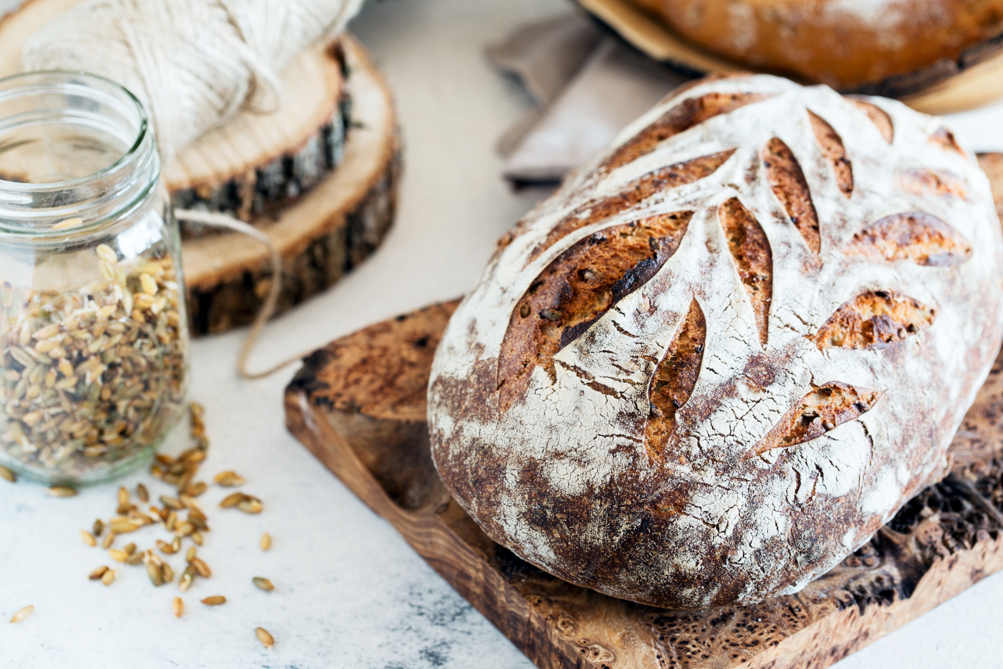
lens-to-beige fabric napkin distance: 796mm
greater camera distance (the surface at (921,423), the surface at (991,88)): The surface at (991,88)
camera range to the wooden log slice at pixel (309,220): 705mm
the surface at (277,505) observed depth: 629mm
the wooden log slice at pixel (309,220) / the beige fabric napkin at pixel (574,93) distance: 178mm
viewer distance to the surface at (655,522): 526mm
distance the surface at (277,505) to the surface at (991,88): 427mm
